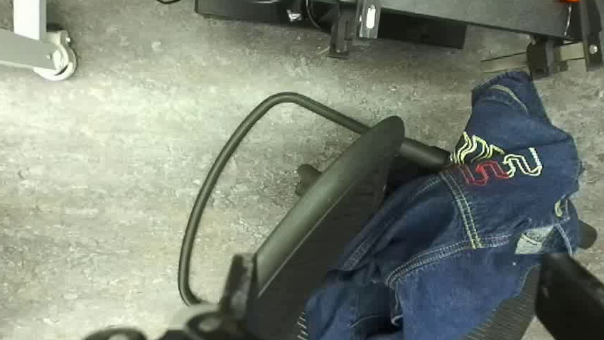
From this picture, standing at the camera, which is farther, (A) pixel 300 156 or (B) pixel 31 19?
(A) pixel 300 156

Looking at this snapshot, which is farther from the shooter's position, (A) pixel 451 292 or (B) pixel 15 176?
(B) pixel 15 176

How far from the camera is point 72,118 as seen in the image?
1.237 meters

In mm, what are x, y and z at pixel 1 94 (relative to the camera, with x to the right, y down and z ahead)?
(-696, -172, 1211)

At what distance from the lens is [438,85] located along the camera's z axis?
4.365ft

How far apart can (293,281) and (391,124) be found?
13.8cm

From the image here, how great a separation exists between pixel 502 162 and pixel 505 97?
4.07 inches

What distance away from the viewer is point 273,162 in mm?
1326

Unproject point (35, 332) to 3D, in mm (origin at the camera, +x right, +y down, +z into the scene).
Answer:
(-687, 418, 1310)

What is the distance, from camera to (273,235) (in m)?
0.343

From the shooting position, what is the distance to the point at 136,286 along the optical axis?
4.335 ft

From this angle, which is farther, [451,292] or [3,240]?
[3,240]

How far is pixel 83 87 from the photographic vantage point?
1230 mm

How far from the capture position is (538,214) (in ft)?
1.732

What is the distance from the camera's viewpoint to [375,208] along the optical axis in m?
0.566

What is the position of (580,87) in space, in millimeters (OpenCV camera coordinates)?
(685, -201, 1310)

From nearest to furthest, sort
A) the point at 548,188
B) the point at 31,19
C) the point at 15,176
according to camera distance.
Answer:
1. the point at 548,188
2. the point at 31,19
3. the point at 15,176

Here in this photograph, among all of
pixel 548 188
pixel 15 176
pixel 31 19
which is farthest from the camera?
pixel 15 176

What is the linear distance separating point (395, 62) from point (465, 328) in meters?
0.847

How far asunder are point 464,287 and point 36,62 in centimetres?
91.7

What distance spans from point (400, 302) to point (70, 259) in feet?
3.309

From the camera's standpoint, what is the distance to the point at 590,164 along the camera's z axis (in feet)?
4.379

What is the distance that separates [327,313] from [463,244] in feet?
1.311
